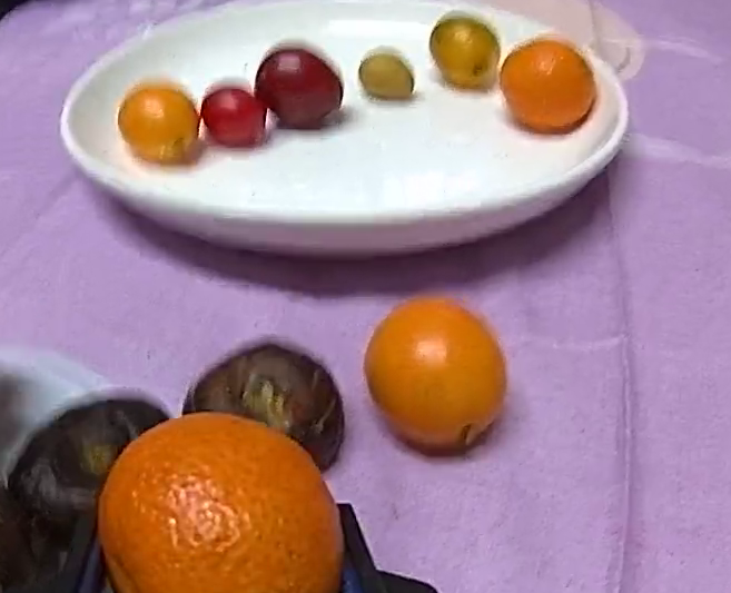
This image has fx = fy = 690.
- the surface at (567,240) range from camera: 256 mm
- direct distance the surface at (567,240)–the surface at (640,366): 66 mm
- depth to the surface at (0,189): 292 mm
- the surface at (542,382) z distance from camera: 203 mm
